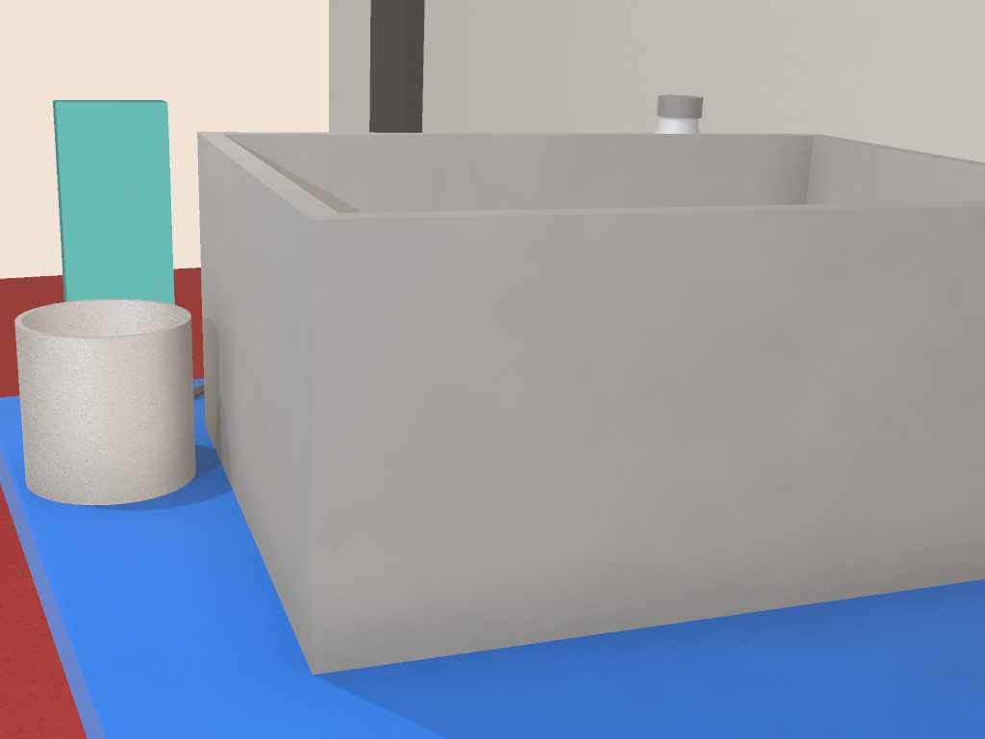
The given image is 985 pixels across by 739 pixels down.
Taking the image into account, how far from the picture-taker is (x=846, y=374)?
1.687 feet

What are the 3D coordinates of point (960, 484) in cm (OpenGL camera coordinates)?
(20.4, -5.0, -55.1)

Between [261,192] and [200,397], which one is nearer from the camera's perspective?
[261,192]

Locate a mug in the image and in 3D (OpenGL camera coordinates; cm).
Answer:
[106,400], at (-18.5, -1.5, -60.4)

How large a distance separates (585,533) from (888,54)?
3.83 metres

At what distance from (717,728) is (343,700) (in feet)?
0.43

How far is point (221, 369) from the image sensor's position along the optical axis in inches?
25.81

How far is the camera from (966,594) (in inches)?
21.86

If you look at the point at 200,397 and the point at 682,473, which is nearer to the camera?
the point at 682,473

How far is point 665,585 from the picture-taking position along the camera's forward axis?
1.679 feet

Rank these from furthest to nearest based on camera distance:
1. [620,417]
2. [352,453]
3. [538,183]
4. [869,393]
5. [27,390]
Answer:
[538,183] > [27,390] > [869,393] > [620,417] > [352,453]

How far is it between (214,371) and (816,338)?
335mm

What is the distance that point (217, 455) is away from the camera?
69.1 cm

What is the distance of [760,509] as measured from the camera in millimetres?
518

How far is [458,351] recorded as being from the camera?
1.486ft

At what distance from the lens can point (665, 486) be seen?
1.636ft

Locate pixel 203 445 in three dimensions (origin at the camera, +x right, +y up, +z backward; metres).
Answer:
(-0.162, -0.042, -0.707)

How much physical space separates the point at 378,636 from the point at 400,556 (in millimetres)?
33
